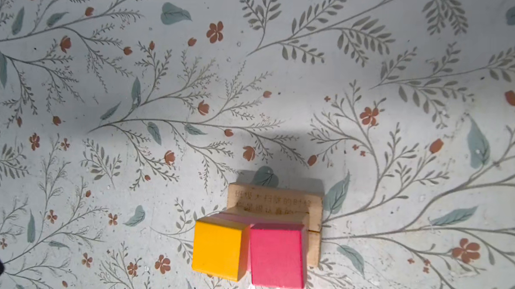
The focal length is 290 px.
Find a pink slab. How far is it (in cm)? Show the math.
Pixel: (277, 241)
Opposite edges: (250, 255), (305, 256)
Apparent size = sqrt((305 - 250)**2 + (256 - 255)**2) = 55 px
True size ~ 3.1 cm
Distance from the camera = focal length * true size / apparent size = 290 * 3.1 / 55 = 16.3 cm
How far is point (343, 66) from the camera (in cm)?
21.5
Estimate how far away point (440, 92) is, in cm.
19.6
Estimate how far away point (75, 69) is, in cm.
29.6
